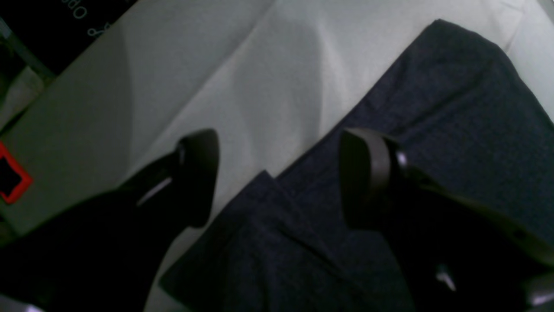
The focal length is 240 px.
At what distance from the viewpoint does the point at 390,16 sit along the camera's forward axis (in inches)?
10.47

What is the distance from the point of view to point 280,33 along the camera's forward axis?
24.5cm

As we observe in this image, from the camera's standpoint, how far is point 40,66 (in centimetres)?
60.4

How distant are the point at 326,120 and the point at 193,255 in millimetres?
177

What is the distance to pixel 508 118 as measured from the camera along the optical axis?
267mm

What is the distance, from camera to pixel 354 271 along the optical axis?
0.219 metres

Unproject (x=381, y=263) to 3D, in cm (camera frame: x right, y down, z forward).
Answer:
(9.6, 10.1, 22.5)

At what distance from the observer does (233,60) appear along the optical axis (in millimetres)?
235

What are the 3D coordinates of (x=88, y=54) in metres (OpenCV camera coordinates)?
(-0.181, -0.098, 0.217)

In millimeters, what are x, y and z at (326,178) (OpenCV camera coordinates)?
(44, 20, 231)

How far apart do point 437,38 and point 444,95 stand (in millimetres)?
70

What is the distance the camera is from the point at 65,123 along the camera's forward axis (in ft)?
0.685

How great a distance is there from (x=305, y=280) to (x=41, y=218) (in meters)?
0.235

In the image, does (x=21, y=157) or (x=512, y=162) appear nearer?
(x=21, y=157)

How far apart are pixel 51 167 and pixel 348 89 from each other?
0.943 feet

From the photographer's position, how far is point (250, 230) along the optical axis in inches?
8.40

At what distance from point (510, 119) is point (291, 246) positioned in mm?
289

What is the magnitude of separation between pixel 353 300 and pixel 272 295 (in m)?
0.076

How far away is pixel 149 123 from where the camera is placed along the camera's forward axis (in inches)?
8.59

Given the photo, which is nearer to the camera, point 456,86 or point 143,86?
point 143,86
